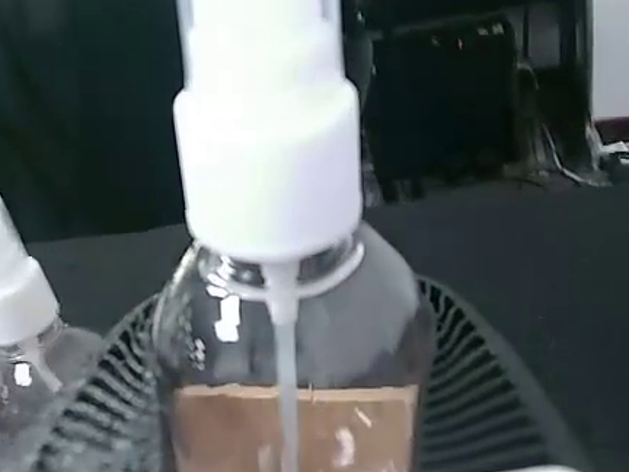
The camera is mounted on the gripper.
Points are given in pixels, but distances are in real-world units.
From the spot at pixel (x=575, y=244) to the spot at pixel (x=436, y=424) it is 10in.
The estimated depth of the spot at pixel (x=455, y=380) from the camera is 4in.
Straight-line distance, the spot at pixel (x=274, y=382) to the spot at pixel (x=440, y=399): 1in.
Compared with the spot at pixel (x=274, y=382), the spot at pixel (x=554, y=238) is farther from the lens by 9in.
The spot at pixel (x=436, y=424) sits 4in from the camera.
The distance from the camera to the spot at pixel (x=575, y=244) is 13in.
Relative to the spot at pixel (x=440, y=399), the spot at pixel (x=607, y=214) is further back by 9in.
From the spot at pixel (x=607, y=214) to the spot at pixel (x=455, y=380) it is 11in.
